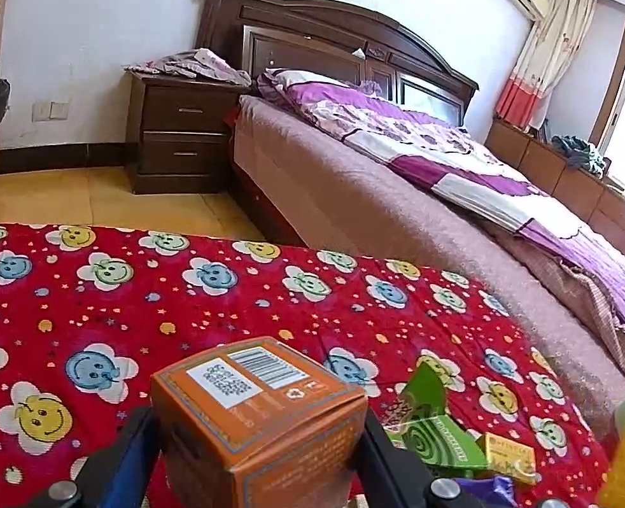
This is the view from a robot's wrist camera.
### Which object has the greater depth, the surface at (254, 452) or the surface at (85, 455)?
the surface at (85, 455)

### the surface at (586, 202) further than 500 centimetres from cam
no

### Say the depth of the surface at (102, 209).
136.4 centimetres

